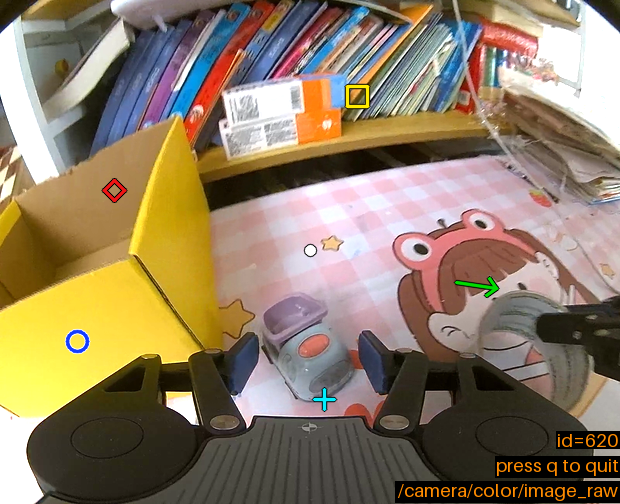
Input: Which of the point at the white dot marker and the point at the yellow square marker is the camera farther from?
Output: The farther one is the point at the yellow square marker.
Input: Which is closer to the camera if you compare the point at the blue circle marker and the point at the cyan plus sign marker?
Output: That's the point at the blue circle marker.
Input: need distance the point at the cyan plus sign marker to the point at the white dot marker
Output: Just about 134 mm.
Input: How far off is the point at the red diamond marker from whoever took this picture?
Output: It's about 249 mm away.
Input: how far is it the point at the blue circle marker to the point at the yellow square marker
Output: The distance is about 417 mm.
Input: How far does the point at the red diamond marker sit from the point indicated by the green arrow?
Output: ~380 mm
